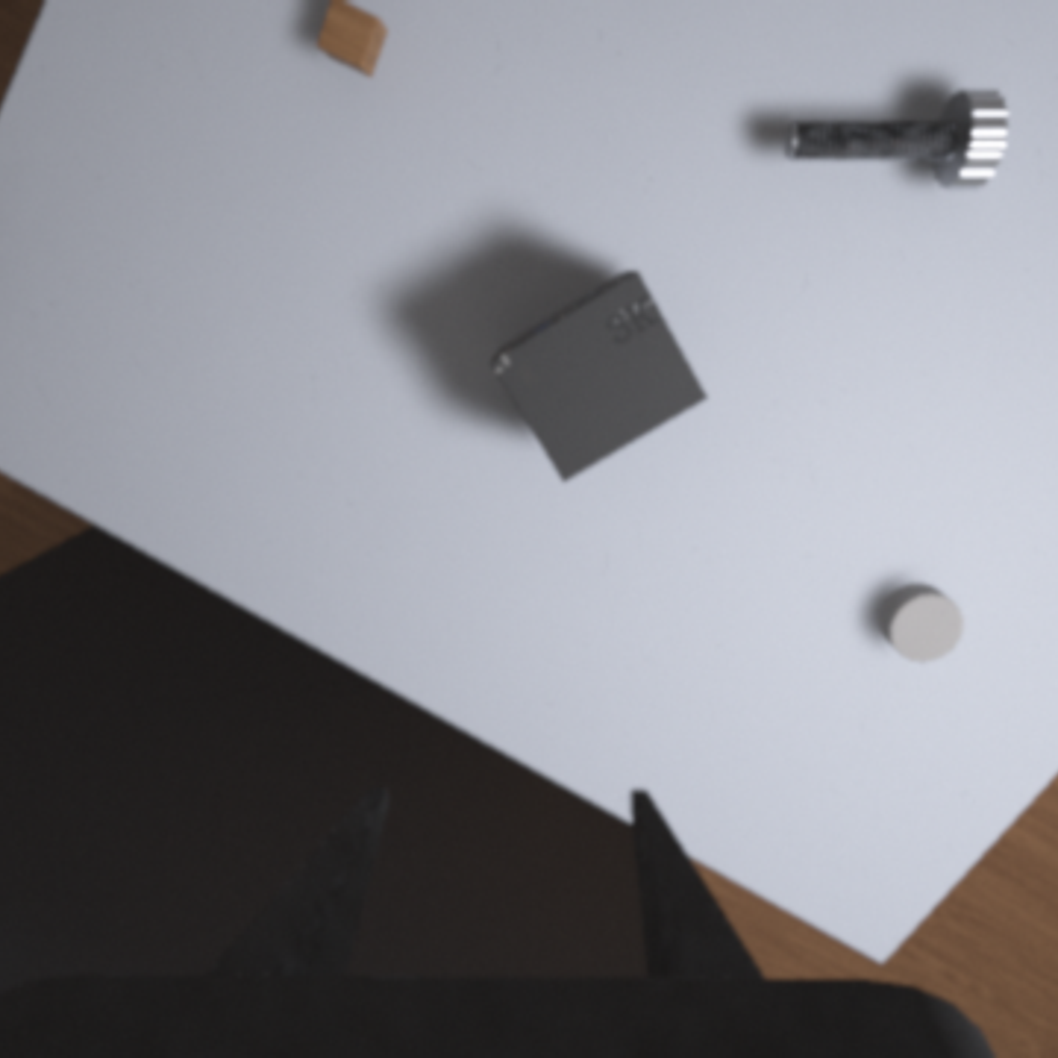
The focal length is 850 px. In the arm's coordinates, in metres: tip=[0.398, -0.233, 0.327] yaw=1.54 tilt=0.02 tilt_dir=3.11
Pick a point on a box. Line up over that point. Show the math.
Box: at (598, 374)
Where the gripper would land: (542, 428)
Offset right in the image ≈ 0.029 m
Offset up in the image ≈ 0.043 m
Image right, in the arm's axes = (cos(yaw), sin(yaw)) = (cos(1.54), sin(1.54)) = (0.031, 1.000)
Image up, in the arm's axes = (-sin(yaw), cos(yaw)) = (-1.000, 0.031)
Move = offset right × image right + offset up × image up = 0.029 × (0.031, 1.000) + 0.043 × (-1.000, 0.031) = (-0.042, 0.030) m
New position = tip + move = (0.398, -0.233) + (-0.042, 0.030) = (0.356, -0.203) m
Length of the move = √((-0.042)² + 0.030²) = 0.052 m
Lined up before the move (within 0.02 m)? 0.052 ≥ 0.02, so no
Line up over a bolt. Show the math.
Bolt: at (950, 139)
Where the gripper would land: (542, 428)
Offset right in the image ≈ 0.211 m
Offset up in the image ≈ 0.158 m
Image right, in the arm's axes = (cos(yaw), sin(yaw)) = (cos(1.54), sin(1.54)) = (0.031, 1.000)
Image up, in the arm's axes = (-sin(yaw), cos(yaw)) = (-1.000, 0.031)
Move = offset right × image right + offset up × image up = 0.211 × (0.031, 1.000) + 0.158 × (-1.000, 0.031) = (-0.151, 0.216) m
New position = tip + move = (0.398, -0.233) + (-0.151, 0.216) = (0.247, -0.017) m
Length of the move = √((-0.151)² + 0.216²) = 0.264 m
Lined up before the move (within 0.02 m)? 0.264 ≥ 0.02, so no
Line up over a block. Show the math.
Block: at (351, 36)
Where the gripper would land: (542, 428)
Offset right in the image ≈ -0.096 m
Offset up in the image ≈ 0.203 m
Image right, in the arm's axes = (cos(yaw), sin(yaw)) = (cos(1.54), sin(1.54)) = (0.031, 1.000)
Image up, in the arm's axes = (-sin(yaw), cos(yaw)) = (-1.000, 0.031)
Move = offset right × image right + offset up × image up = -0.096 × (0.031, 1.000) + 0.203 × (-1.000, 0.031) = (-0.206, -0.090) m
New position = tip + move = (0.398, -0.233) + (-0.206, -0.090) = (0.192, -0.323) m
Length of the move = √((-0.206)² + (-0.090)²) = 0.225 m
Lined up before the move (within 0.02 m)? 0.225 ≥ 0.02, so no
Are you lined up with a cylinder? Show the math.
Cylinder: at (921, 621)
Where the gripper would land: (542, 428)
Offset right in the image ≈ 0.236 m
Offset up in the image ≈ -0.115 m
Image right, in the arm's axes = (cos(yaw), sin(yaw)) = (cos(1.54), sin(1.54)) = (0.031, 1.000)
Image up, in the arm's axes = (-sin(yaw), cos(yaw)) = (-1.000, 0.031)
Move = offset right × image right + offset up × image up = 0.236 × (0.031, 1.000) + (-0.115) × (-1.000, 0.031) = (0.122, 0.232) m
New position = tip + move = (0.398, -0.233) + (0.122, 0.232) = (0.520, -0.001) m
Length of the move = √(0.122² + 0.232²) = 0.262 m
Lined up (within 0.02 m)? 0.262 ≥ 0.02, so no
